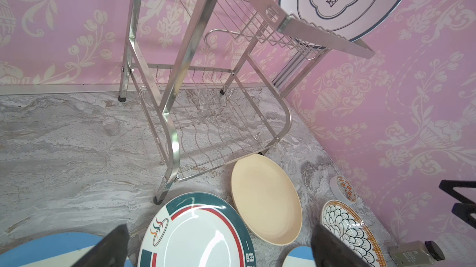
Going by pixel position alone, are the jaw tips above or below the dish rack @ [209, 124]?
below
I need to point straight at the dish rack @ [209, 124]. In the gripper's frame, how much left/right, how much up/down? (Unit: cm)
2.2 centimetres to the left; 13.8 centimetres down
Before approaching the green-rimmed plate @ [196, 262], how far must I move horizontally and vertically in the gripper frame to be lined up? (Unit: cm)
3.6 centimetres to the left; 24.1 centimetres down
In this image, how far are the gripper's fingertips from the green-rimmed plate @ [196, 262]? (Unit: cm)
27.4 centimetres
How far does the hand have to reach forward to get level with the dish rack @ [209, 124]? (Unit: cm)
40.8 centimetres
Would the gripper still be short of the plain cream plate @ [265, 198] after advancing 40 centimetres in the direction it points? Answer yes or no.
no
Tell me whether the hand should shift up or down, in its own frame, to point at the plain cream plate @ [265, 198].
down
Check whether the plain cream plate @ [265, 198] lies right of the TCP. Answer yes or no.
yes
